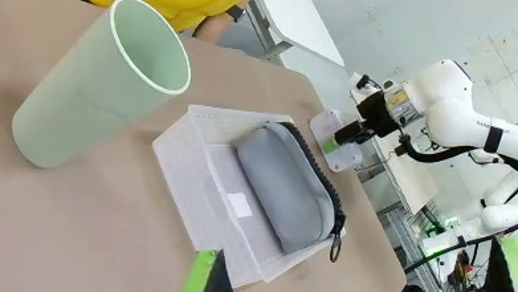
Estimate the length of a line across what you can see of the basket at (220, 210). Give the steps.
True span: about 22.0 cm
Opposite edges: (214, 108), (268, 280)
Apparent span = sqrt((268 - 214)^2 + (280 - 108)^2) = 180 px
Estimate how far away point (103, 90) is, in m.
0.33
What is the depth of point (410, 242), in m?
2.00
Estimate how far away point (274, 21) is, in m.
1.30
